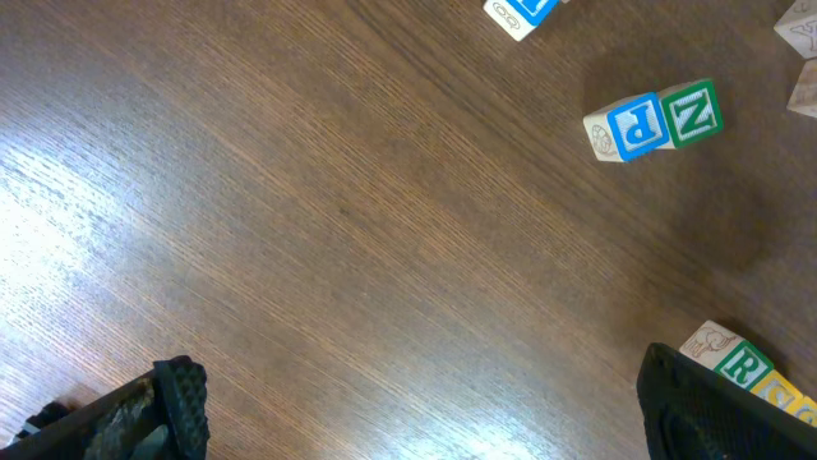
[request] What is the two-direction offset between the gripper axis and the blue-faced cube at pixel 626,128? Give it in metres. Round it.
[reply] Right: 0.12m, up: 0.02m
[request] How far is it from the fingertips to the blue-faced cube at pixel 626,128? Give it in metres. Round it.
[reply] 0.20m
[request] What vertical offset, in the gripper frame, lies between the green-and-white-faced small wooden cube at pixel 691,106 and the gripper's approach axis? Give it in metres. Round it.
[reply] Up: 0.03m
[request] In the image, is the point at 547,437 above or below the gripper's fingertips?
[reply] Below
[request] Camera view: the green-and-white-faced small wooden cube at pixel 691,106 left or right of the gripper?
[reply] Right
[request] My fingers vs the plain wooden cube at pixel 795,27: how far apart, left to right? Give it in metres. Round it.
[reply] Right: 0.23m
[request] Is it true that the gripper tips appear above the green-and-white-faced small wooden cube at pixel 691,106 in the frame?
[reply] No
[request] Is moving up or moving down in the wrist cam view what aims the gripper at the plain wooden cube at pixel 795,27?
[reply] Up
